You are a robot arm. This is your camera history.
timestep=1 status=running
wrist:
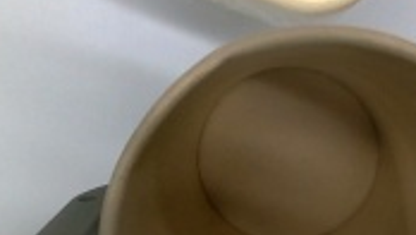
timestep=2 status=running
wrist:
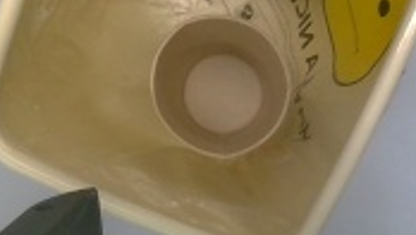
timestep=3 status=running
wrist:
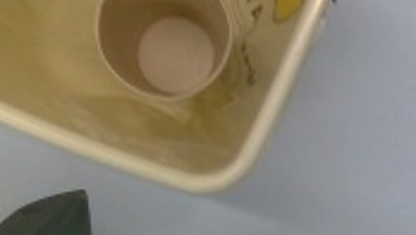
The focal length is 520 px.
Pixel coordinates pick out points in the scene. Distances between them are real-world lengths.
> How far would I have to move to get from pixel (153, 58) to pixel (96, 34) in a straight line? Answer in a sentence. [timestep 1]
As the crow flies, pixel (153, 58) to pixel (96, 34) is 3.8 cm.
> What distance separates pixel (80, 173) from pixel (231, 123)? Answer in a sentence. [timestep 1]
Measured point to point, pixel (80, 173) and pixel (231, 123) are 24.9 cm apart.
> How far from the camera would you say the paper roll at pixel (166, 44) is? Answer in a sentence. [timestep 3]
The range from the camera to the paper roll at pixel (166, 44) is 37.0 cm.
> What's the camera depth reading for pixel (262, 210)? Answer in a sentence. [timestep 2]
Along the camera's viewing axis, pixel (262, 210) is 26.0 cm out.
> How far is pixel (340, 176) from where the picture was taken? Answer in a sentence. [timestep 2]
The camera is separated from pixel (340, 176) by 21.6 cm.
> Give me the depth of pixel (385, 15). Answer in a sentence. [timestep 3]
Measured from the camera, pixel (385, 15) is 37.6 cm away.
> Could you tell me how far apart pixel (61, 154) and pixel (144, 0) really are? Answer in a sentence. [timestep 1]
The estimated distance from pixel (144, 0) to pixel (61, 154) is 11.6 cm.
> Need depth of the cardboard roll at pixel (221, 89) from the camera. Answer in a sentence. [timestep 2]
As far as I can tell, the cardboard roll at pixel (221, 89) is 35.6 cm from the camera.
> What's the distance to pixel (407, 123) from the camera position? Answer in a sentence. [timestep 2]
The estimated depth of pixel (407, 123) from the camera is 36.3 cm.
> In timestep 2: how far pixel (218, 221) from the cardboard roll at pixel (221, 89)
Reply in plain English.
Straight-line distance, pixel (218, 221) to the cardboard roll at pixel (221, 89): 13.1 cm.
